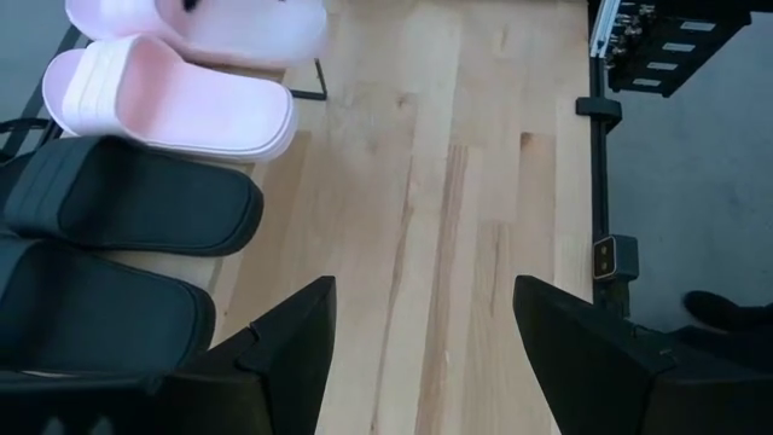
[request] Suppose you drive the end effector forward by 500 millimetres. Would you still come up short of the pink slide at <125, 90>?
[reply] no
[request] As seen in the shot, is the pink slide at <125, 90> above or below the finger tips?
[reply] Above.
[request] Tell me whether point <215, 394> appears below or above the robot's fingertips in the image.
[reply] Below.
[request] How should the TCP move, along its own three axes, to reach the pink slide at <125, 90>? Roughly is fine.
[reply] 24 centimetres to the left, 5 centimetres up, 25 centimetres forward.
